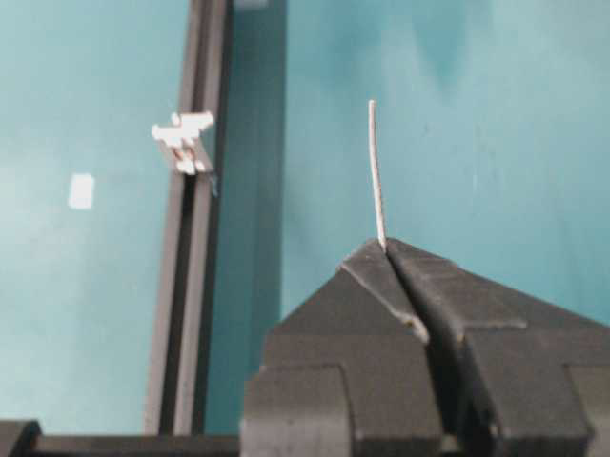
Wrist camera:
- Which is the more distant of point (563,375) and point (463,284)?
- point (463,284)
- What depth does the camera see point (583,207) at in inches? Round it.
- 12 inches
- How far into the scene is point (287,353), counting from the camera in inches? Round it.
- 3 inches
- How far from the camera would you say point (490,313) is in inches? Round it.
- 4 inches
